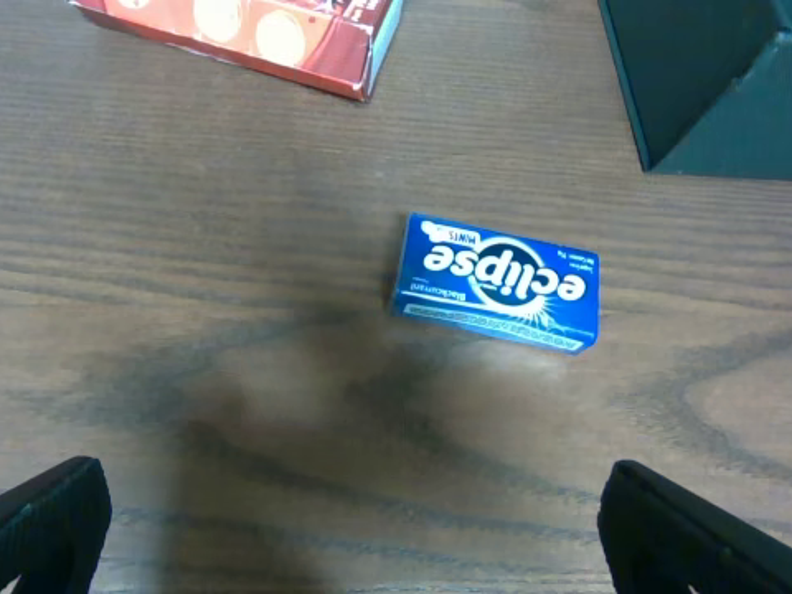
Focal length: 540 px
Which way should I jog the tool to line it up with the blue mint box at <502, 286>, left or right? Format: JSON
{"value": "right"}
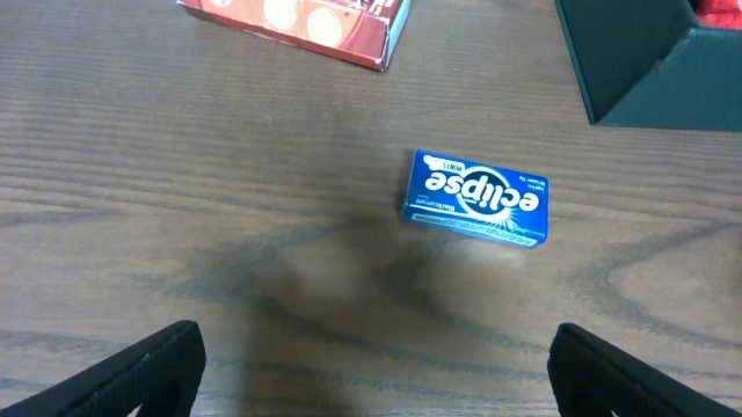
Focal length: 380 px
Which way should I jog the tool to line it up with the blue mint box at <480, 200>, left or right? Format: JSON
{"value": "right"}
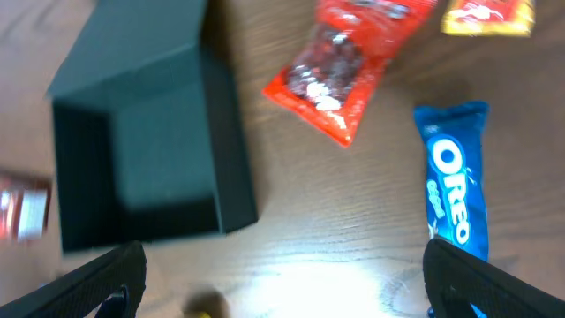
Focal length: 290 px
Which way should I jog the tool to line it up with the blue wrapper, left or right? Format: JSON
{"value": "right"}
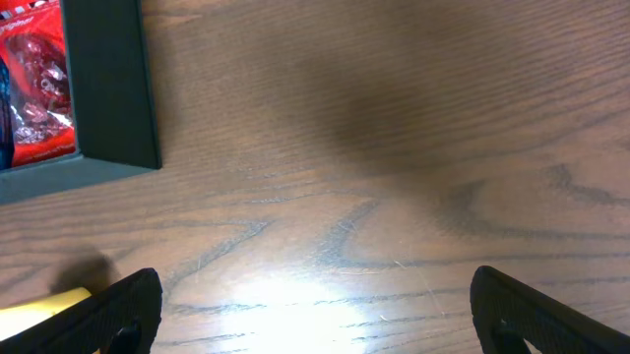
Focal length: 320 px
Which way should I jog the tool to line it up with the red candy bag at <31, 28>, left or right? Format: JSON
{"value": "left"}
